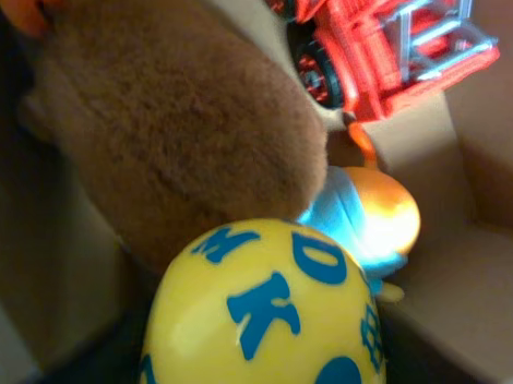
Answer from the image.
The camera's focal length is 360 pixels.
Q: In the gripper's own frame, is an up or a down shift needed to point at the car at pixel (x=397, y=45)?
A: up
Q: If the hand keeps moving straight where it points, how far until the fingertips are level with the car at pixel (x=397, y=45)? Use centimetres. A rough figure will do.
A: 6 centimetres
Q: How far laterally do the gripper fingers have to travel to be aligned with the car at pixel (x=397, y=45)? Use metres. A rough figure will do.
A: 0.05 metres to the right
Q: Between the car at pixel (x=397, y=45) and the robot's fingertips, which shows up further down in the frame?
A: the robot's fingertips
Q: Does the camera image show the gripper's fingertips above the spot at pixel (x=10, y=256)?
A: no
